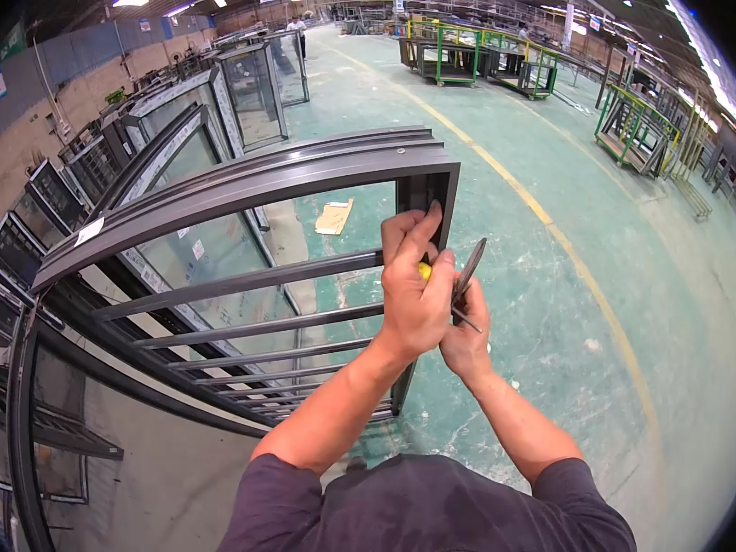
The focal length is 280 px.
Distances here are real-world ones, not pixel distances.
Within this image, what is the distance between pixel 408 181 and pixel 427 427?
1.344m

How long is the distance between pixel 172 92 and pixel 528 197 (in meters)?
2.571

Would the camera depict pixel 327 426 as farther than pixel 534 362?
No

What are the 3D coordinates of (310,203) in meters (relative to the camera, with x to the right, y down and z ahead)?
(-0.462, -0.598, 2.236)

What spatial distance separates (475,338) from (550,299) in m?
1.739

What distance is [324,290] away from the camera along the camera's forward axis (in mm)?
1797

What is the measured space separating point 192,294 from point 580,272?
2374 mm

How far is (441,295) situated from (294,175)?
0.572 ft

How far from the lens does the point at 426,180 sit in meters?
0.280

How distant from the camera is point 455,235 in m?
1.865

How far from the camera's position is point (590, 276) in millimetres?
1736

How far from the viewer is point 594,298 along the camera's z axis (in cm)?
164.5

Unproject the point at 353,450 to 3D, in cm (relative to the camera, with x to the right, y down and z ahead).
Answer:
(-6.4, 86.5, 121.2)

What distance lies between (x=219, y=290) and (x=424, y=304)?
0.906 ft

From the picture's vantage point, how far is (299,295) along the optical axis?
167.2 cm

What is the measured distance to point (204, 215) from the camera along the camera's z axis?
224mm

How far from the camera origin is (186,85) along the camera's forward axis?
3.227ft

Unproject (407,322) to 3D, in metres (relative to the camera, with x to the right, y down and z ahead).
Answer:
(0.037, 0.044, 0.263)

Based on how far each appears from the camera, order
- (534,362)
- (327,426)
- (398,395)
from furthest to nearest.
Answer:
(534,362)
(398,395)
(327,426)

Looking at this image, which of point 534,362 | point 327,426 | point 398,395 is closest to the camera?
point 327,426

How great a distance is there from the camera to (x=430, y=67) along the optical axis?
11.891ft

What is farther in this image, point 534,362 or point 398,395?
point 534,362
